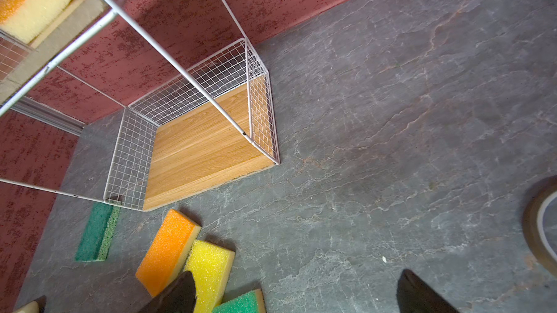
Input: Operator question: is the shelved orange sponge at (163, 261) on the right of the gripper? True or false?
Output: False.
Input: Looking at the gripper, is the yellow sponge at (208, 264) off to its left or its right?
Output: Left, as far as I can tell.
Input: Is the shelved orange sponge at (163, 261) beyond where the jaws end up after a 8 centimeters advance along their pointing direction? True or false?
Output: True.
Input: Find the distance between the yellow sponge at (208, 264) and the camera. Use cm. Roughly is fine.
Output: Looks like 30 centimeters.
